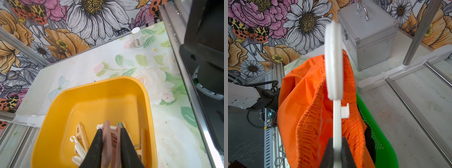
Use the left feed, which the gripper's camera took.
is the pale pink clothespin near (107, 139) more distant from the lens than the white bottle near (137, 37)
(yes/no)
no
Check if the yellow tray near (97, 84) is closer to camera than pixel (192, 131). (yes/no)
no
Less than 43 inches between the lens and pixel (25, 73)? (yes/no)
yes
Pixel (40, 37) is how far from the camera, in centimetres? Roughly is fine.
50 centimetres
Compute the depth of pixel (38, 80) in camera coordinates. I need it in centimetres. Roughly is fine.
53 centimetres
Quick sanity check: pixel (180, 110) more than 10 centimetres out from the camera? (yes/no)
yes
